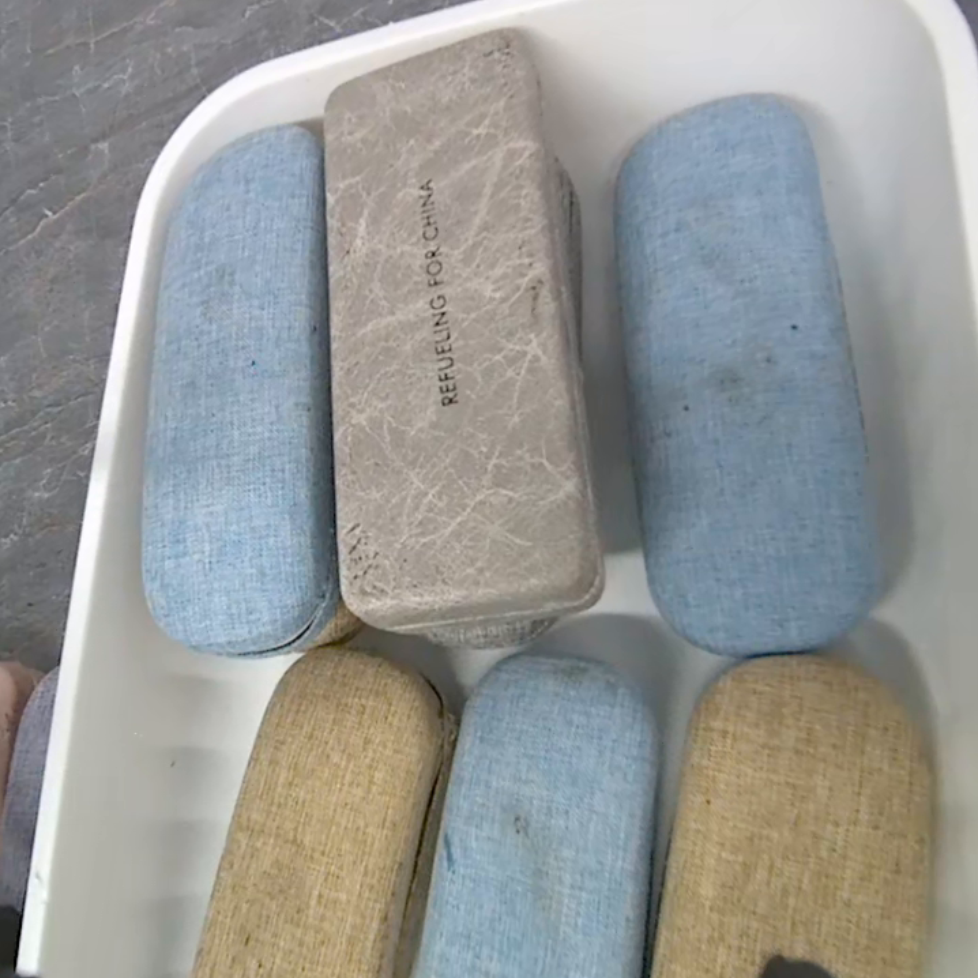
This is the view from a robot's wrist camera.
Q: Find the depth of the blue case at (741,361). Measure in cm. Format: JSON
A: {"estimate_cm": 25.4}
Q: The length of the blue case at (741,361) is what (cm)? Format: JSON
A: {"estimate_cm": 15.5}
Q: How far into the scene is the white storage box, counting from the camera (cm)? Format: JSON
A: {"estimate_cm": 25.1}
